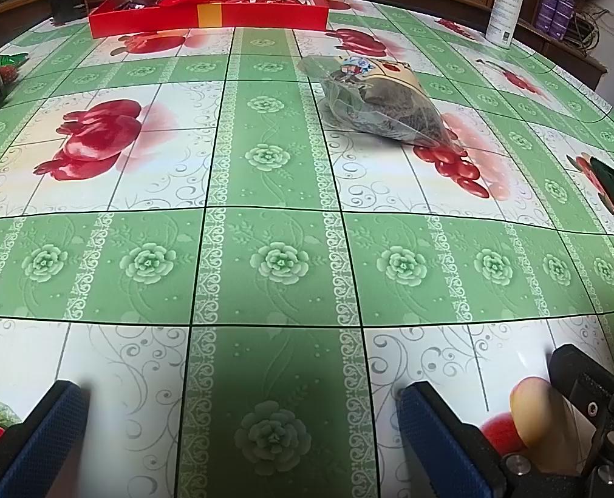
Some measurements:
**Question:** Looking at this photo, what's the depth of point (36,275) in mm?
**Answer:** About 126mm.

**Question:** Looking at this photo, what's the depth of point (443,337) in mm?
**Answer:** About 135mm.

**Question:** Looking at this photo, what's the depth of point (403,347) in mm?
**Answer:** About 130mm.

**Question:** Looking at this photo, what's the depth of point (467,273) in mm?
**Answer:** About 158mm.

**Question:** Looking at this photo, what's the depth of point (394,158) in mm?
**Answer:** About 205mm.

